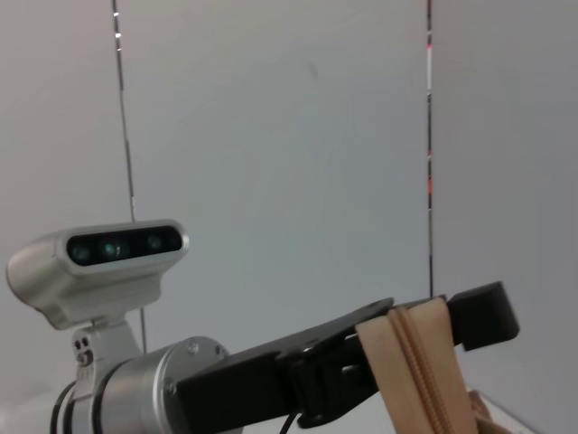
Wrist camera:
depth reading for the spot at <59, 190> = 644 mm.
depth reading for the spot at <286, 202> = 727 mm.
depth reading for the spot at <224, 35> = 674 mm.
depth reading for the spot at <74, 312> = 213 mm.
